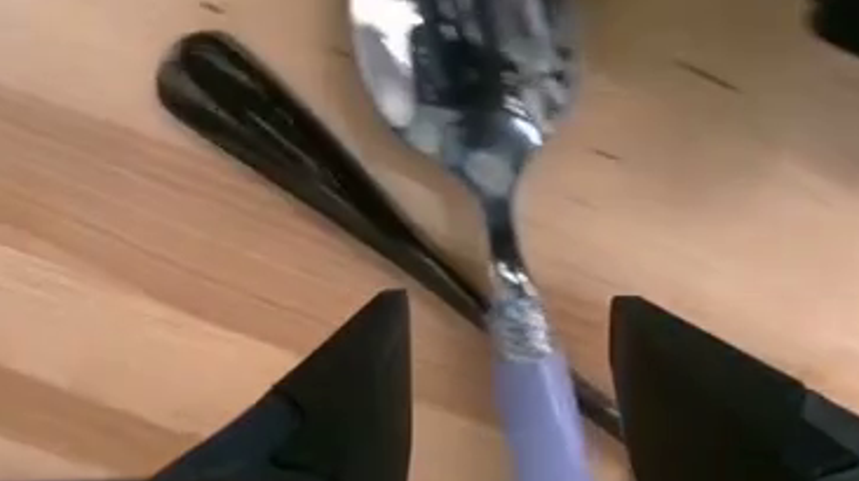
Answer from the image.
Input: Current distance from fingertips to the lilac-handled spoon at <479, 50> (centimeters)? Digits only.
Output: 4.3
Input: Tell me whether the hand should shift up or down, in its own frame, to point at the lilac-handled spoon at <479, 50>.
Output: up
